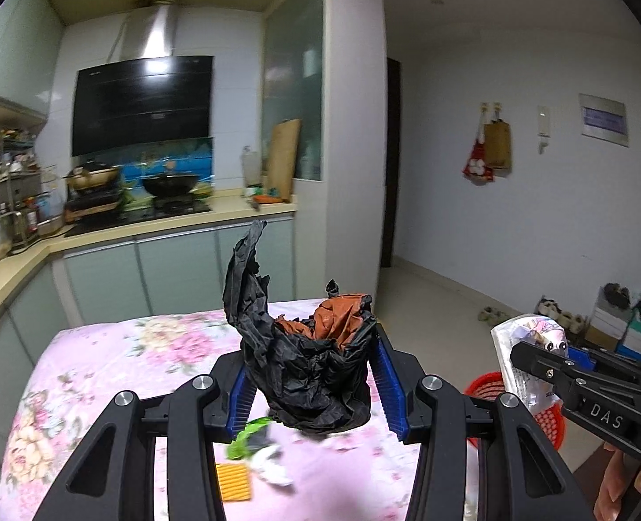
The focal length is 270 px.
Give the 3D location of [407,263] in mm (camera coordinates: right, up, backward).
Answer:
(840, -24, -2548)

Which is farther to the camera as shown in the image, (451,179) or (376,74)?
(451,179)

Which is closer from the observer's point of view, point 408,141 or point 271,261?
point 271,261

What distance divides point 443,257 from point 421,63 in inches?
70.06

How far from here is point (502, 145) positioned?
4.641 ft

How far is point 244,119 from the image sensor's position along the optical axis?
150.3 centimetres

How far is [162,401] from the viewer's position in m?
0.067

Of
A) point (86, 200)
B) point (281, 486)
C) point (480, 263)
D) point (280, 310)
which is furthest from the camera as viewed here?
point (480, 263)

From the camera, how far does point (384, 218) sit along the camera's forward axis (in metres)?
2.474

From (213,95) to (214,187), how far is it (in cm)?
59.4

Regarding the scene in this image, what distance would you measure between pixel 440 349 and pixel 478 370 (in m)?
0.273

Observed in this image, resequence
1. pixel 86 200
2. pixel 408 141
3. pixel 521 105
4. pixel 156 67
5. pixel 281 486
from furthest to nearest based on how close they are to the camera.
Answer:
pixel 408 141, pixel 521 105, pixel 156 67, pixel 86 200, pixel 281 486

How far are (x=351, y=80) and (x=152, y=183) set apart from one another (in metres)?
0.978

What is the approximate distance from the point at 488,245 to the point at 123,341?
7.181 ft

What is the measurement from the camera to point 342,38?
83.4cm

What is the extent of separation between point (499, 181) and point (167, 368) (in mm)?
2125

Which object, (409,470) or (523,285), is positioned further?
(523,285)

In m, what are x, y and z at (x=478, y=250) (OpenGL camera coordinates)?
(1.244, 0.081, -1.884)

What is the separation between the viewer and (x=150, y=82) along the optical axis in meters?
1.021

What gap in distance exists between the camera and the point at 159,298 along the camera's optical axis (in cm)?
104.9

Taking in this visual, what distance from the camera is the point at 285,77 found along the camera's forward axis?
3.890 ft

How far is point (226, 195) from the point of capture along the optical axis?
157.4cm

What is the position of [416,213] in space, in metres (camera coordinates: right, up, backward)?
(0.877, 0.430, -2.346)
